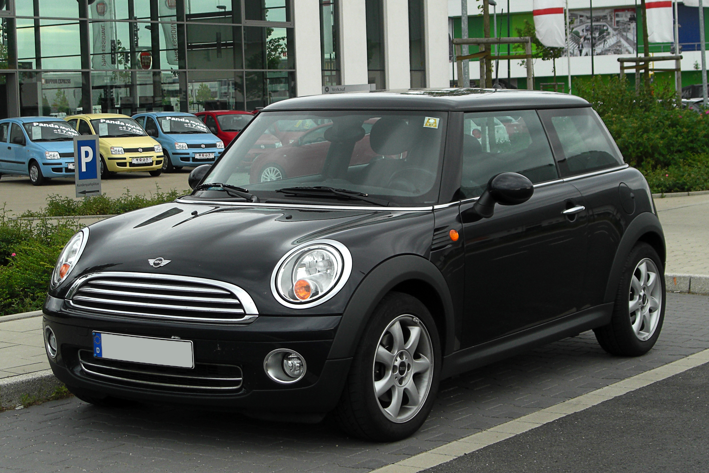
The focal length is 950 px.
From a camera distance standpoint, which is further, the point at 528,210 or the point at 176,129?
the point at 176,129

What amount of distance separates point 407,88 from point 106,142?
2037 cm

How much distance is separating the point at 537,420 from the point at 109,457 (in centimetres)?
208

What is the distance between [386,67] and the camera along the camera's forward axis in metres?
42.2

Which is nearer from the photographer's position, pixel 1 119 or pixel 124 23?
pixel 1 119

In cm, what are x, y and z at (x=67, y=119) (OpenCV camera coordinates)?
(-791, -321, 2605)

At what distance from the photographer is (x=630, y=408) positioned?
4961 mm

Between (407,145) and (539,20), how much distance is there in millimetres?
12761

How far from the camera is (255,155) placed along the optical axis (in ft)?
18.0

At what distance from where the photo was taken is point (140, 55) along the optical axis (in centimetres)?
3453

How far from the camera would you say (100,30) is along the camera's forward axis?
33688 millimetres

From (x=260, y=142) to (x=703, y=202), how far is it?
36.7 ft

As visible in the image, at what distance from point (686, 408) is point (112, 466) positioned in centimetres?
290

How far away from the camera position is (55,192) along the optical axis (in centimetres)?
2136

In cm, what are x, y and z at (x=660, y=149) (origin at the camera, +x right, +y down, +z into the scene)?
(566, -161, 1752)

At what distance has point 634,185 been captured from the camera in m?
6.18

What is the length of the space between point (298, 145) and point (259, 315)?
1491 millimetres

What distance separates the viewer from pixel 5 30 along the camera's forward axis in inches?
1240

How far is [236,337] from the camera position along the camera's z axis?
13.3 ft

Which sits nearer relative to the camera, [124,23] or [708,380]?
[708,380]

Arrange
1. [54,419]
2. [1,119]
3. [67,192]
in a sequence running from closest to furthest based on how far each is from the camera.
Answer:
[54,419] < [67,192] < [1,119]

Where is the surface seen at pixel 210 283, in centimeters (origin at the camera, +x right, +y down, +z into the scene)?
(-63, 20, 412)

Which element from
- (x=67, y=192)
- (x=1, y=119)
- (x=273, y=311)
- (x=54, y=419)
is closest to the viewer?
(x=273, y=311)
